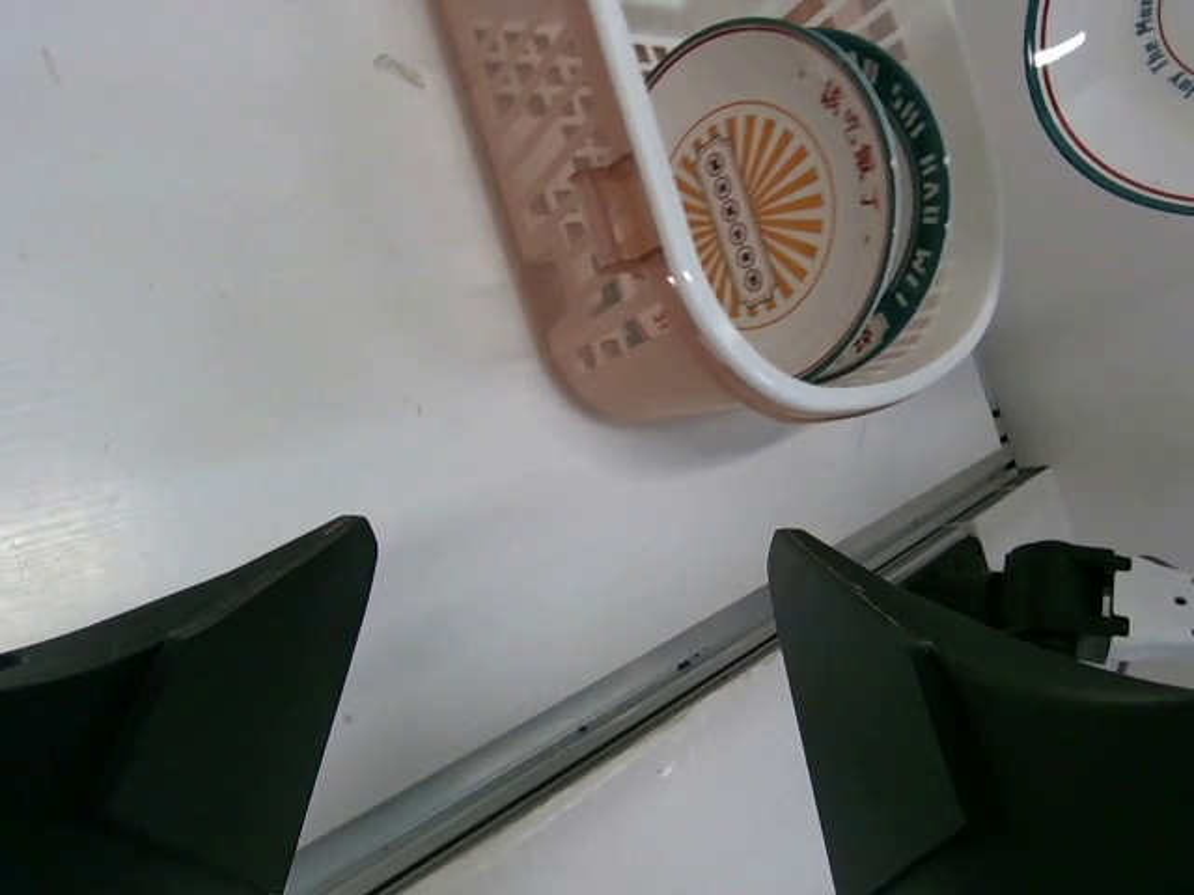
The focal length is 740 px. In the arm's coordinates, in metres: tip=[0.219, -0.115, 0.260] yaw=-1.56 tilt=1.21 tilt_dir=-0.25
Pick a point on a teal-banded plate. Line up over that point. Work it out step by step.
Teal-banded plate: at (922, 159)
Going straight down, the gripper lands at: (293, 591)
Offset right in the picture: about 0.229 m
Offset up in the picture: about 0.212 m
Picture right, in the arm's axes = (cos(yaw), sin(yaw)) = (cos(-1.56), sin(-1.56)) = (0.011, -1.000)
Picture up, in the arm's axes = (-sin(yaw), cos(yaw)) = (1.000, 0.011)
Move = offset right * picture right + offset up * picture up = 0.229 * (0.011, -1.000) + 0.212 * (1.000, 0.011) = (0.215, -0.227) m
New position = tip + move = (0.219, -0.115) + (0.215, -0.227) = (0.434, -0.342) m
Length of the move = sqrt(0.215^2 + (-0.227)^2) = 0.313 m
Lined up to begin with (within 0.02 m)? 0.313 >= 0.02, so no
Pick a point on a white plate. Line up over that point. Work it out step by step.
White plate: at (777, 135)
Going straight down, the gripper lands at: (293, 591)
Offset right in the picture: about 0.181 m
Offset up in the picture: about 0.235 m
Picture right, in the arm's axes = (cos(yaw), sin(yaw)) = (cos(-1.56), sin(-1.56)) = (0.011, -1.000)
Picture up, in the arm's axes = (-sin(yaw), cos(yaw)) = (1.000, 0.011)
Move = offset right * picture right + offset up * picture up = 0.181 * (0.011, -1.000) + 0.235 * (1.000, 0.011) = (0.237, -0.178) m
New position = tip + move = (0.219, -0.115) + (0.237, -0.178) = (0.456, -0.293) m
Length of the move = sqrt(0.237^2 + (-0.178)^2) = 0.296 m
Lined up to begin with (within 0.02 m)? 0.296 >= 0.02, so no
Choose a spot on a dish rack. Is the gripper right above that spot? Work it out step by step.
Dish rack: at (640, 340)
Going straight down, the gripper lands at: (293, 591)
Offset right in the picture: about 0.125 m
Offset up in the picture: about 0.123 m
Picture right, in the arm's axes = (cos(yaw), sin(yaw)) = (cos(-1.56), sin(-1.56)) = (0.011, -1.000)
Picture up, in the arm's axes = (-sin(yaw), cos(yaw)) = (1.000, 0.011)
Move = offset right * picture right + offset up * picture up = 0.125 * (0.011, -1.000) + 0.123 * (1.000, 0.011) = (0.124, -0.124) m
New position = tip + move = (0.219, -0.115) + (0.124, -0.124) = (0.343, -0.239) m
Length of the move = sqrt(0.124^2 + (-0.124)^2) = 0.175 m
Lined up (within 0.02 m)? 0.175 >= 0.02, so no
